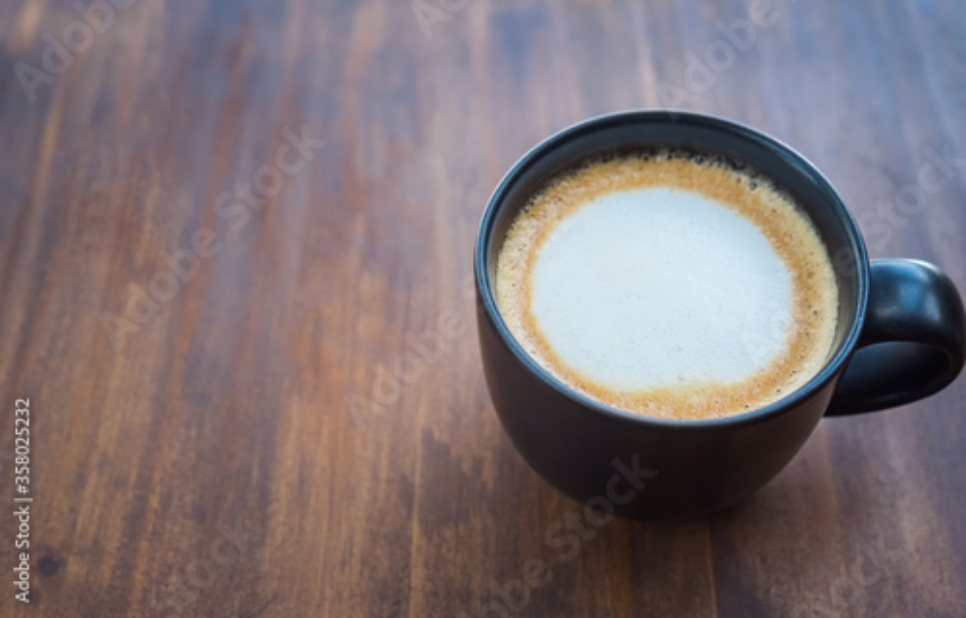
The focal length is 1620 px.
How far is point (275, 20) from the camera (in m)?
0.504
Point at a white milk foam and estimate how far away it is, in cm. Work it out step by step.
Pixel: (659, 290)
Opposite edges: (532, 280), (791, 302)
Span in pixels = √((791 - 532)² + (302 - 280)²) = 260 px
Physical span ≈ 6.2 cm
Depth = focal length · physical span / span in pixels = 1620 · 6.2 / 260 = 38.6 cm
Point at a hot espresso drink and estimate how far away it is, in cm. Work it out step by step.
Pixel: (667, 286)
Opposite edges: (501, 255), (833, 317)
Span in pixels = √((833 - 501)² + (317 - 255)²) = 338 px
Physical span ≈ 8.1 cm
Depth = focal length · physical span / span in pixels = 1620 · 8.1 / 338 = 38.8 cm
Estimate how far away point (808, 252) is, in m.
0.393
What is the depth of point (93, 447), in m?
0.417
